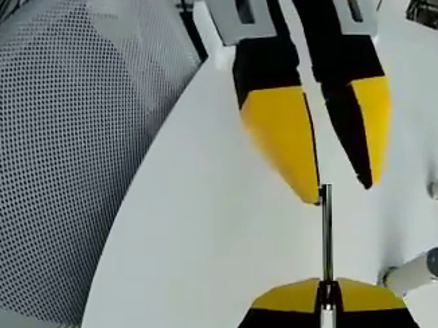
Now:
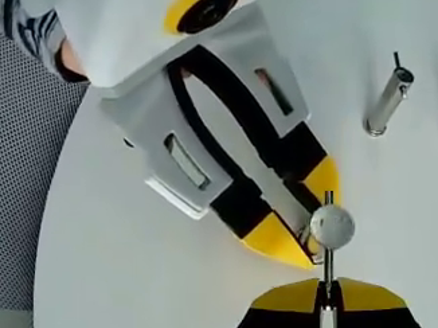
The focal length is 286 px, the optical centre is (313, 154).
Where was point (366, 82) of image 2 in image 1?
[429, 155]
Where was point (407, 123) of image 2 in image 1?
out of view
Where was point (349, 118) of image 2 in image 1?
[415, 183]
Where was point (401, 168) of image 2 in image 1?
out of view
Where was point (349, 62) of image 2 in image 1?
[413, 136]
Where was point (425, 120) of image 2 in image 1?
out of view
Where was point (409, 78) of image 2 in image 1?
out of view
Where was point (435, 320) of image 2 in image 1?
out of view
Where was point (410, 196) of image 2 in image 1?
out of view
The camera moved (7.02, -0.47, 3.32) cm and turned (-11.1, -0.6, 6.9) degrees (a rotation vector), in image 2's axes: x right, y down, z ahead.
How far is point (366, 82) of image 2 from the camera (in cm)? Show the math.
Match in image 1: (429, 155)
Lens distortion: too large to triangulate
Estimated depth ~ 23.9 cm
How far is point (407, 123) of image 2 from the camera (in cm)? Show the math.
Match in image 1: out of view, so can't triangulate
Estimated depth ~ 22.6 cm
